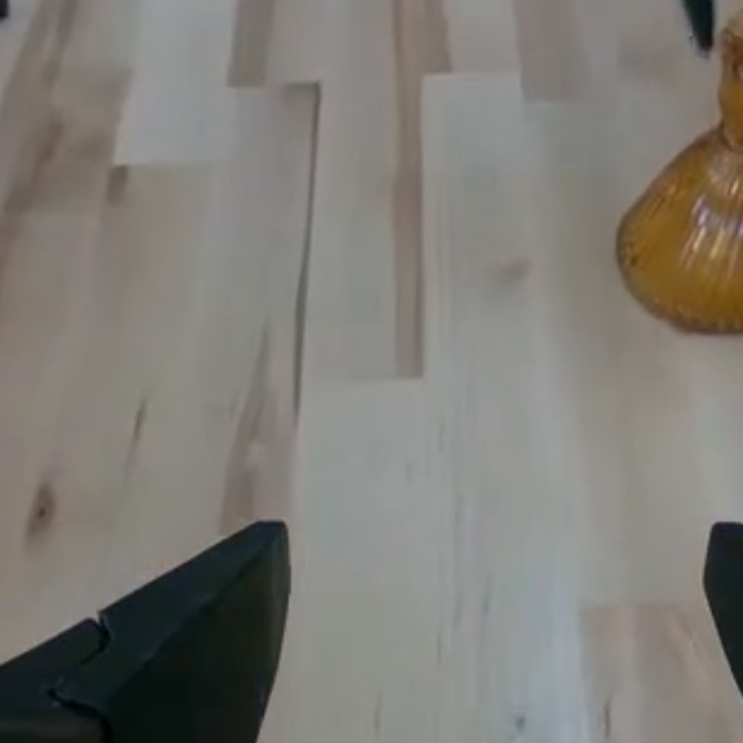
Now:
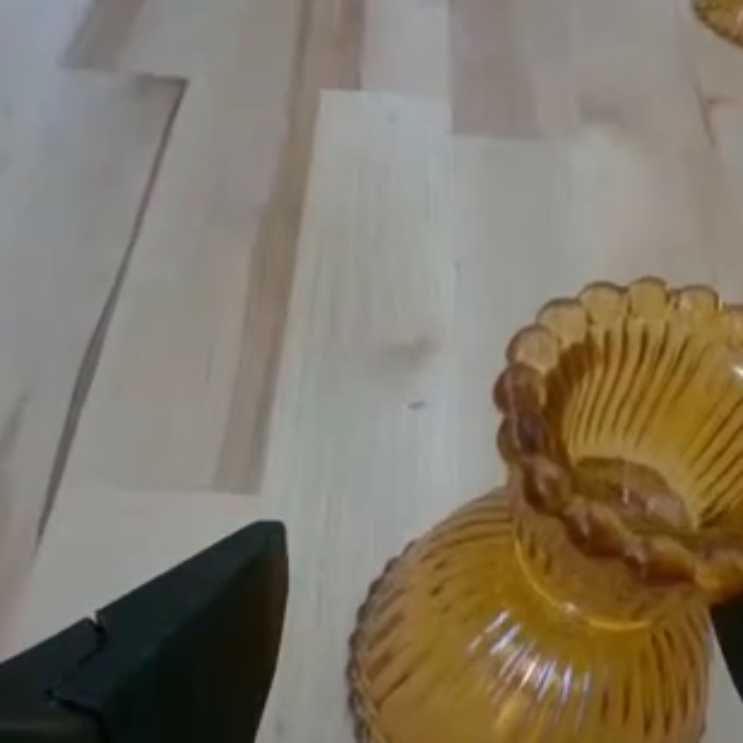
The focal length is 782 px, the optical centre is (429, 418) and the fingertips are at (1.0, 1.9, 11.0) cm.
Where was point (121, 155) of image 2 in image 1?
[286, 151]
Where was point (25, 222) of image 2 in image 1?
[235, 211]
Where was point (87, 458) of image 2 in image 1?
[314, 363]
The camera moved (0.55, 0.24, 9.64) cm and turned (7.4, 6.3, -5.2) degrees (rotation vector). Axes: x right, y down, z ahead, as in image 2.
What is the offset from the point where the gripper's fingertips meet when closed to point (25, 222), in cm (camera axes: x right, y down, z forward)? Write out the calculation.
Same point in image 1: (235, 211)
Lens distortion: small
Without the rotation = (235, 211) rotated by (-7.4, -6.3, 5.2) degrees = (163, 291)
Shift in x = 163 − 25 = 138 px
Pixels from centre = 163 − 429 = -266 px
Depth = (focal length × move right − pixels from centre × move ahead) ÷ shift = (782 × 0.55 − (-266) × 9.64) ÷ 138 = (430.1 − (-2564.24)) ÷ 138 = 2994.34 ÷ 138 = 21.7 cm
Right of the camera ≈ -11.4 cm
Down from the camera ≈ -5.5 cm
From the fingertips = (right, down, depth) − fingertips = (-11.4, -5.5, 21.7) − (1.0, 1.9, 11.0) = (-12.4, -7.4, 10.7) cm
If I closed now, would that point be between the fingertips? no
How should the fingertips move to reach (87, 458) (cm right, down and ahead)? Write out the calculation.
Same point in image 1: (314, 363)
Lens distortion: small
Without the rotation = (314, 363) rotated by (-7.4, -6.3, 5.2) degrees = (226, 450)
Shift in x = 226 − 87 = 139 px
Pixels from centre = 226 − 429 = -203 px
Depth = (focal length × move right − pixels from centre × move ahead) ÷ shift = (782 × 0.55 − (-203) × 9.64) ÷ 139 = (430.1 − (-1956.92)) ÷ 139 = 2387.02 ÷ 139 = 17.2 cm
Right of the camera = (x − centre x) × depth ÷ focal length = (87 − 429) × 17.2 ÷ 782 = -7.5 cm
Down from the camera = (y − centre y) × depth ÷ focal length = (458 − 418) × 17.2 ÷ 782 = 0.9 cm
From the fingertips = (right, down, depth) − fingertips = (-7.5, 0.9, 17.2) − (1.0, 1.9, 11.0) = (-8.5, -1.0, 6.2) cm
If I closed now, would that point be between the fingertips? no
